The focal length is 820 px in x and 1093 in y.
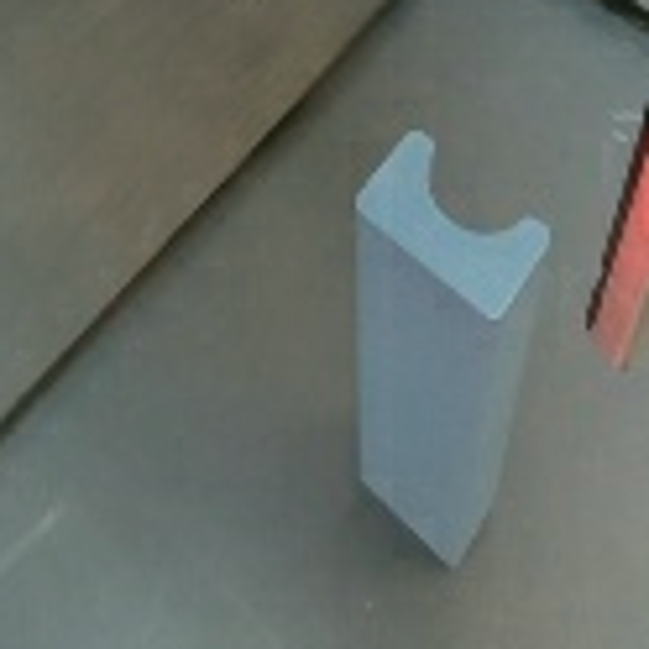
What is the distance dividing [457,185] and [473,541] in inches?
4.30

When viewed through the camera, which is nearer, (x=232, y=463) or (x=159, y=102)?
(x=232, y=463)

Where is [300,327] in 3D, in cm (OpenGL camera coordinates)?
(-0.8, 0.0, -28.8)

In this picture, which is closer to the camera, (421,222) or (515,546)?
(421,222)

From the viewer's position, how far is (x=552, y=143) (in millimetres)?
321

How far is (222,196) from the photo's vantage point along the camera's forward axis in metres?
0.314

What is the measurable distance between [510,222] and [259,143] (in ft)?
0.331

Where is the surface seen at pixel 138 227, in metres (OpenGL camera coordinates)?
(-0.064, 0.026, -0.290)

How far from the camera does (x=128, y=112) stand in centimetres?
28.6

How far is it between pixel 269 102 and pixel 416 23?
78mm

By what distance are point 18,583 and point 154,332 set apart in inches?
2.92

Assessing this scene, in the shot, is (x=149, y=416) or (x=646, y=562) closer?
(x=646, y=562)

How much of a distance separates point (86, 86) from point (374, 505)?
0.464 ft

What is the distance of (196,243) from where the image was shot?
0.998 feet

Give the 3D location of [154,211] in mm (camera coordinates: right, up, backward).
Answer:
(-60, 30, -293)

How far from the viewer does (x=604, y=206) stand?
0.306m

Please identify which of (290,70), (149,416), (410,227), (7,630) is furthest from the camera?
(290,70)

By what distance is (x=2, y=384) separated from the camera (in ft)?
0.875

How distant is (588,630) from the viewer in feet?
0.783

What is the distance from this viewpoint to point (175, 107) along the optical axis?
11.66 inches

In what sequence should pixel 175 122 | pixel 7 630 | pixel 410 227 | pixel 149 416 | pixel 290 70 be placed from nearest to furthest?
pixel 410 227, pixel 7 630, pixel 149 416, pixel 175 122, pixel 290 70

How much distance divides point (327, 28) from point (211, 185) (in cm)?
7.2

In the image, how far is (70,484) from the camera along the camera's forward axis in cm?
26.6
